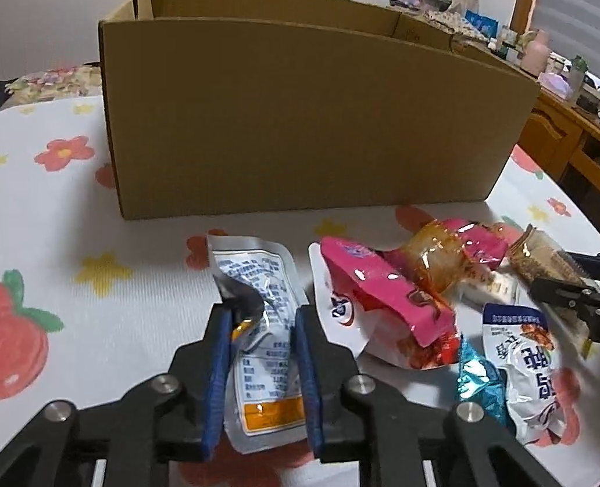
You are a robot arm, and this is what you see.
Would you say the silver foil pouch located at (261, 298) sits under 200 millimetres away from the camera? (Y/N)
Y
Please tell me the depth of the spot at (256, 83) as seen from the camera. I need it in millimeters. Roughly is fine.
163 millimetres
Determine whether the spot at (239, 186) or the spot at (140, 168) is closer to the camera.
The spot at (140, 168)
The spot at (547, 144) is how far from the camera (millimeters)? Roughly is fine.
1137 millimetres
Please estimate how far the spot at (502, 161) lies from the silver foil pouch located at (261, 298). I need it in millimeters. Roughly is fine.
255 millimetres
